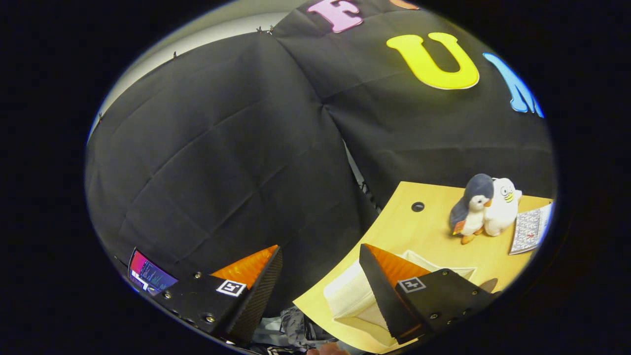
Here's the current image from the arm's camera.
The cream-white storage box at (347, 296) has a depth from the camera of 39.9 centimeters.
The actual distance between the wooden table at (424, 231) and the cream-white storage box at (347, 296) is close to 36.6 centimeters.
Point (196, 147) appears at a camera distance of 52.5 centimeters.
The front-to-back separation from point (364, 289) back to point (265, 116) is 27.3 centimeters.
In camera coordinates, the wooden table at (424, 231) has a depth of 47.1 centimeters.
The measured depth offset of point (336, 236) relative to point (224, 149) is 42.1 centimeters.
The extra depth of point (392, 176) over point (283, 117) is 13.3 centimeters.
